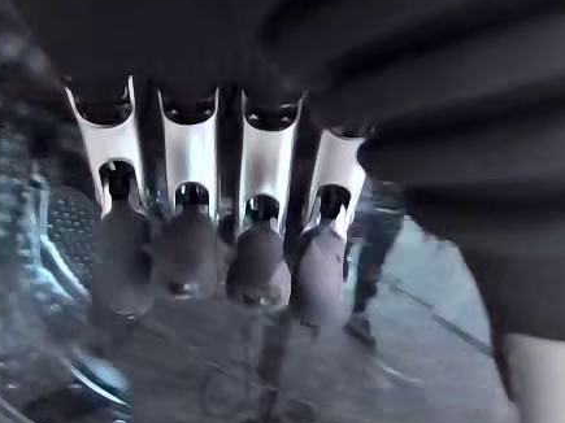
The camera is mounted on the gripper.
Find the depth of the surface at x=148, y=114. 10.2 cm
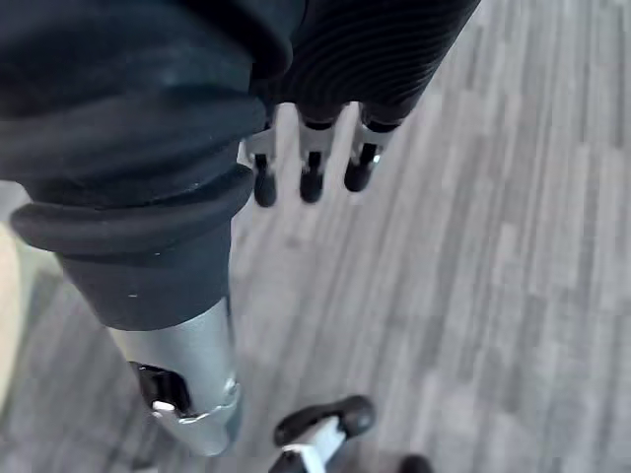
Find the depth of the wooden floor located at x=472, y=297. 57.8 cm
